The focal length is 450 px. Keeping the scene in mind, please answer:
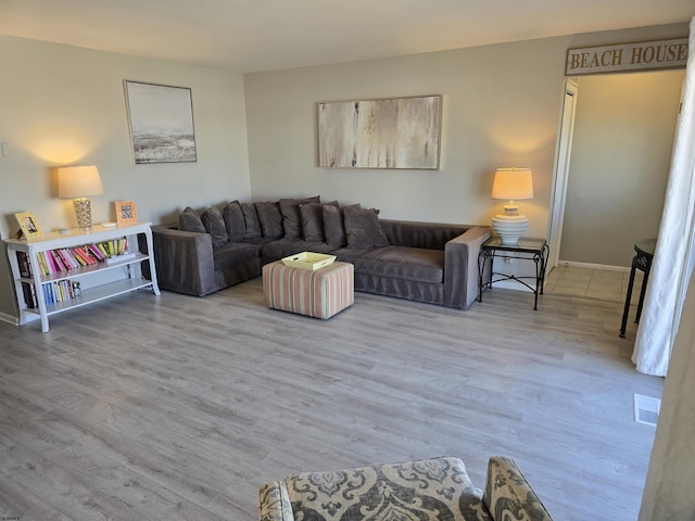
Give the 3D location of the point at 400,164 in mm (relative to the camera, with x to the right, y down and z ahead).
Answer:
(619, -1129, 5289)

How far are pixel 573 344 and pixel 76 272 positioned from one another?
173 inches

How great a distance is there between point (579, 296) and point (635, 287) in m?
0.78

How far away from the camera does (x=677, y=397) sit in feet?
3.60

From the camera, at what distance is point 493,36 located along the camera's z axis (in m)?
4.21

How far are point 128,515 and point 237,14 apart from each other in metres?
3.31

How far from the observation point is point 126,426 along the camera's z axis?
101 inches

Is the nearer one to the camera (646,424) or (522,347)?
(646,424)

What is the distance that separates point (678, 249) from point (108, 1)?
4.09m

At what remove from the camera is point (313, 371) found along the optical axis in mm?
3162

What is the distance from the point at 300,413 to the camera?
2.68m

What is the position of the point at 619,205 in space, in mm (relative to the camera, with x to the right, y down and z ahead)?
(3261, -657, 5398)

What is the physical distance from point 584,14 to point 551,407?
299 centimetres

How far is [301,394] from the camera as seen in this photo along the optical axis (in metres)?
2.88

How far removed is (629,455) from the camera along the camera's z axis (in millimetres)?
2285

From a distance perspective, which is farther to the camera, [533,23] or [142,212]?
[142,212]

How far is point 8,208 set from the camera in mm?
4039

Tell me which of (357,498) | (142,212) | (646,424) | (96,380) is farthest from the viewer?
(142,212)

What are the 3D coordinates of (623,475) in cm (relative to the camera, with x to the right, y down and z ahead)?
(132, 103, 215)

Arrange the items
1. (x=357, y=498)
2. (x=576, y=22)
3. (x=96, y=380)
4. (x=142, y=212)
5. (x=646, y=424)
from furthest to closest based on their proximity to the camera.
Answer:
(x=142, y=212)
(x=576, y=22)
(x=96, y=380)
(x=646, y=424)
(x=357, y=498)

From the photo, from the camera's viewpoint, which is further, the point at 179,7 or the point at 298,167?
the point at 298,167

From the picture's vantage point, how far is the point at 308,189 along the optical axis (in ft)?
19.9

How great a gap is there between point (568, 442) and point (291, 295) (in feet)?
8.37
